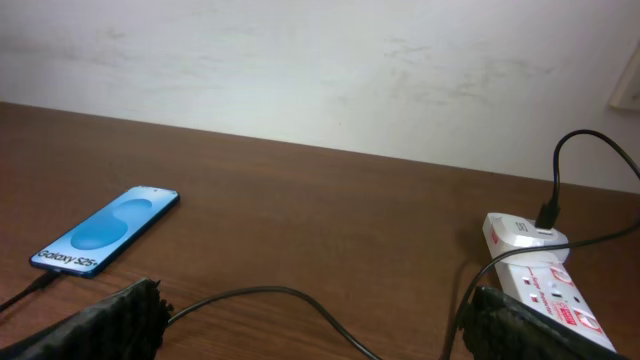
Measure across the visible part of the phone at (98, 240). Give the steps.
Actual size ~ 15.7 cm
Edges: (56, 270), (172, 190)
Apparent size = sqrt((172 - 56)**2 + (270 - 190)**2) = 141 px
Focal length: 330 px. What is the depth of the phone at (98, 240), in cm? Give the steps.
Distance from the camera = focal length * actual size / apparent size = 330 * 15.7 / 141 = 36.7 cm
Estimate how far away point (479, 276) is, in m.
0.322
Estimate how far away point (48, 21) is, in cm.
64.3
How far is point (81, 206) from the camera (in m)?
0.419
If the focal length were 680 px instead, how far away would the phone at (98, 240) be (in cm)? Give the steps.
Distance from the camera = focal length * actual size / apparent size = 680 * 15.7 / 141 = 75.7 cm
